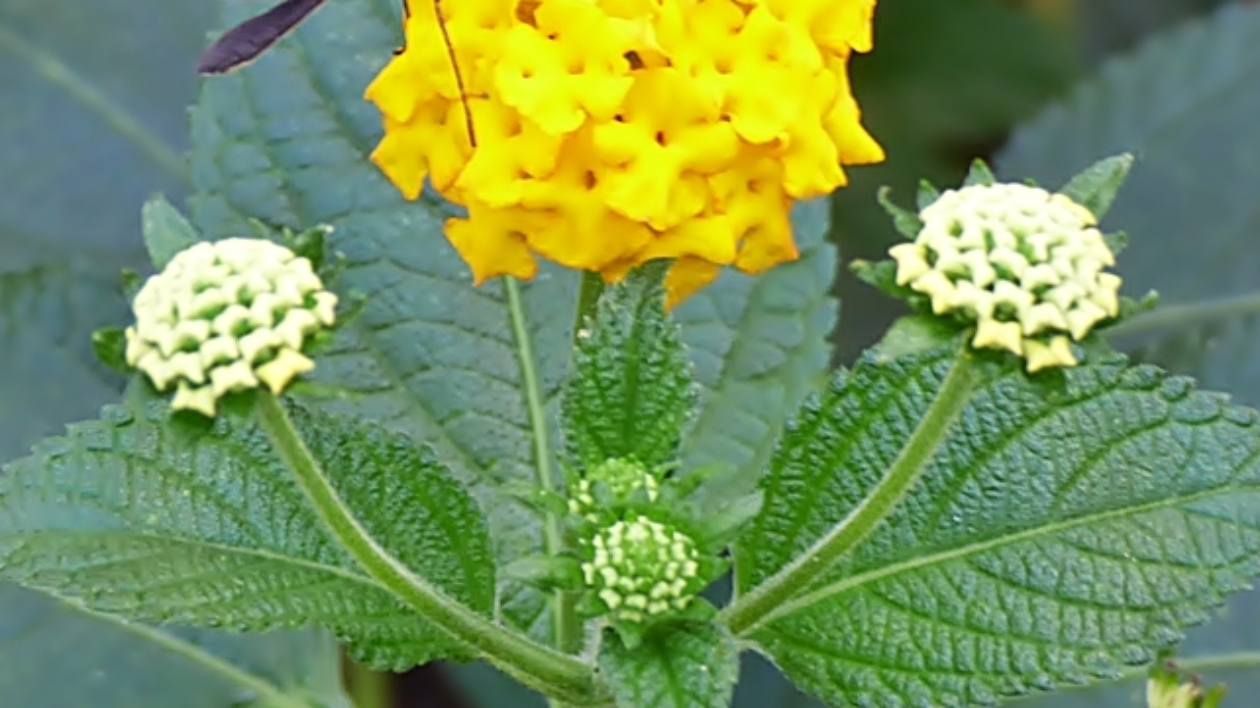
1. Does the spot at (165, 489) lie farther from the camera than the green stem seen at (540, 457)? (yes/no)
No.
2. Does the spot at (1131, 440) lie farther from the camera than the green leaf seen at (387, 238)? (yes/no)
No.
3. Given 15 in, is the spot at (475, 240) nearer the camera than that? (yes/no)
Yes.
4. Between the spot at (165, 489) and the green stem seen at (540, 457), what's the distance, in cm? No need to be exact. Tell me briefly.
The distance from the spot at (165, 489) to the green stem seen at (540, 457) is 4 cm.
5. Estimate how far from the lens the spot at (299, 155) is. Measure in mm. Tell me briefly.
The distance between the lens and the spot at (299, 155) is 201 mm.
